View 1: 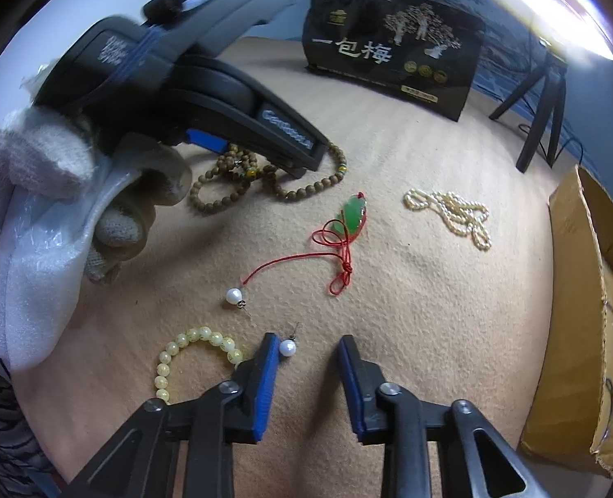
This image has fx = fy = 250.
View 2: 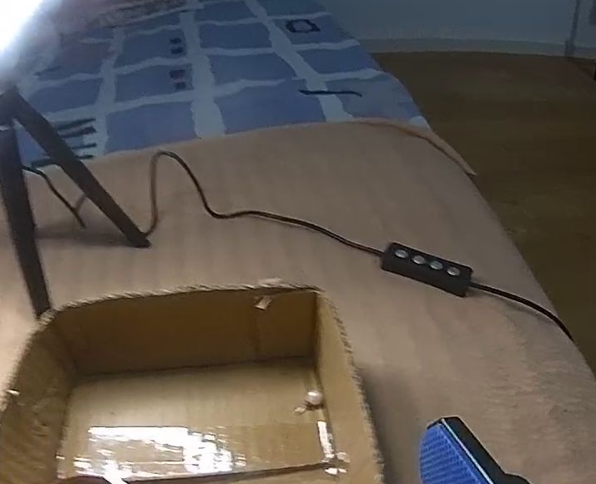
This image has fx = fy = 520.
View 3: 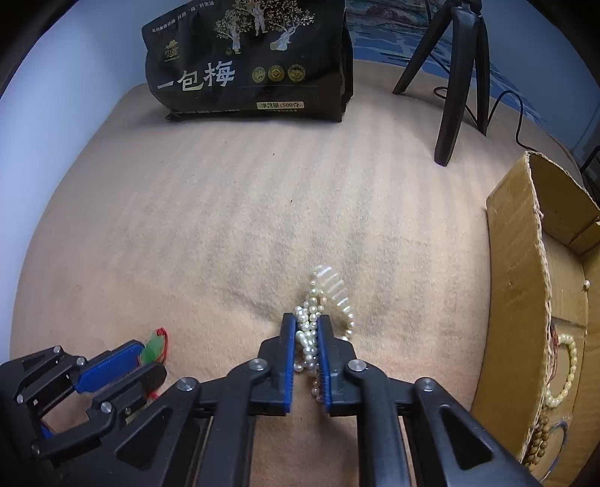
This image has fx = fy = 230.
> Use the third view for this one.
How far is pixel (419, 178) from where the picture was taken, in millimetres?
153
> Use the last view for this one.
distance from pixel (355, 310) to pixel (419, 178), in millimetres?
115
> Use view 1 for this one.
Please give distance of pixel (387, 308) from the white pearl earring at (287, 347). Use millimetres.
57
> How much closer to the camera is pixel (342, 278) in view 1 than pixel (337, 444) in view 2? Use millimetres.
127
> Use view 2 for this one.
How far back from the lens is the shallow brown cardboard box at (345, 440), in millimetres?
251
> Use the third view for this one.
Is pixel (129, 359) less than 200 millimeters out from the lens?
Yes
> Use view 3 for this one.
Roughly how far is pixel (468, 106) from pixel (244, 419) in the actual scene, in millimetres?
392
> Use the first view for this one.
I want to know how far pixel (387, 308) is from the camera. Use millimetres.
129
